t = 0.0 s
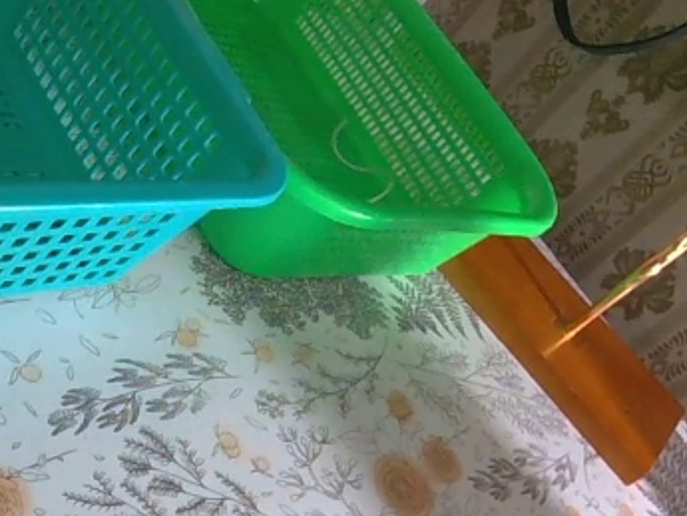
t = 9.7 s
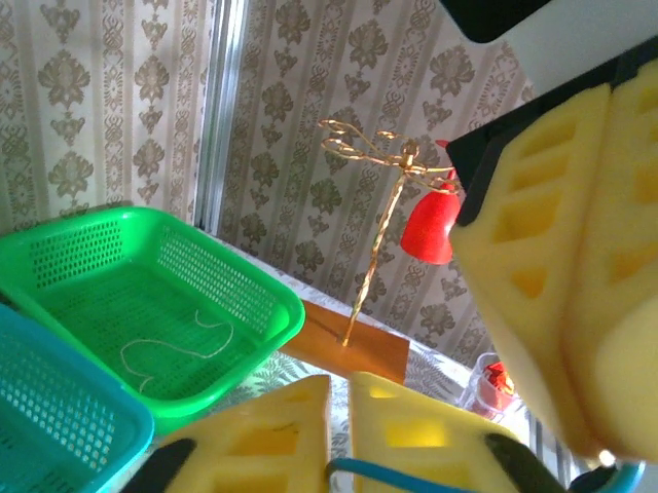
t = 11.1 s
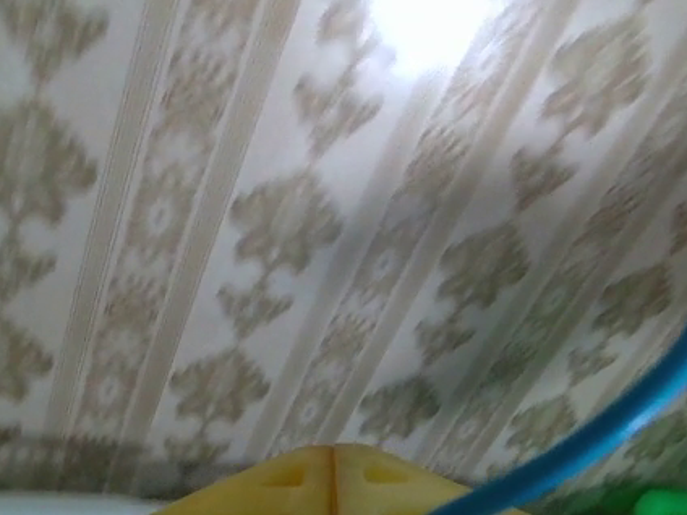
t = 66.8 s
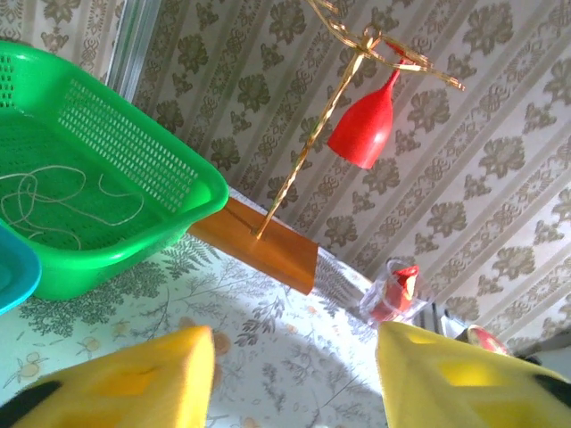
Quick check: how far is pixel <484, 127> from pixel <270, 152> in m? 0.373 m
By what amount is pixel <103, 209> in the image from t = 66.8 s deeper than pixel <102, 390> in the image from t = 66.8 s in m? 0.373 m
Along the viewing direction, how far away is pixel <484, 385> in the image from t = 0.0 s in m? 0.529 m
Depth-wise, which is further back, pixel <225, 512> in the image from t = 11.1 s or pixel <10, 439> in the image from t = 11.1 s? Pixel <10, 439> in the image from t = 11.1 s
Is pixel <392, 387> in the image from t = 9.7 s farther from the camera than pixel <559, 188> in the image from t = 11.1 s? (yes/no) No
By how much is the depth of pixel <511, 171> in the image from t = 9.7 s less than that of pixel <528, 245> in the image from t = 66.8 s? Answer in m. 0.522 m
